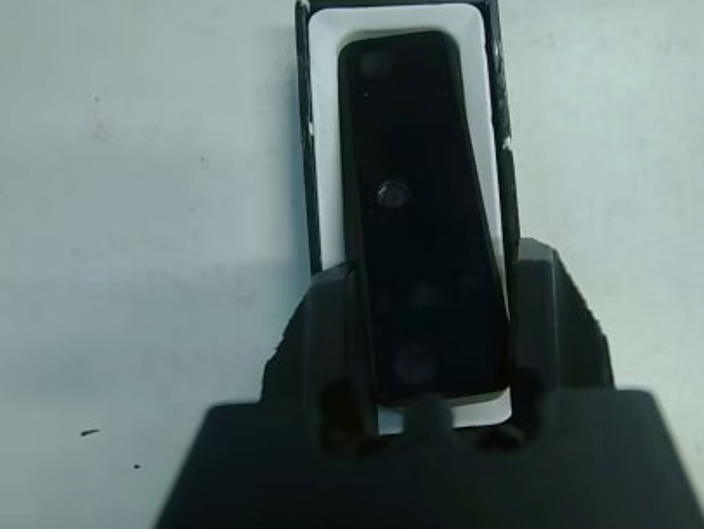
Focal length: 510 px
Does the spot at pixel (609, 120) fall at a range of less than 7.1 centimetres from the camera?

No

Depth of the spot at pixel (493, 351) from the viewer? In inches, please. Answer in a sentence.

In this image, the depth of the spot at pixel (493, 351) is roughly 4.0 inches.

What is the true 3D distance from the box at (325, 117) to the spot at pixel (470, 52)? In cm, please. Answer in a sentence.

The spot at pixel (470, 52) lies at a distance from the box at (325, 117) of about 3.7 centimetres.

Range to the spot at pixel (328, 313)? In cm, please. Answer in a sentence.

The spot at pixel (328, 313) sits 9.5 centimetres from the camera.

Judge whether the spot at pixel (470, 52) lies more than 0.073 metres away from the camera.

Yes

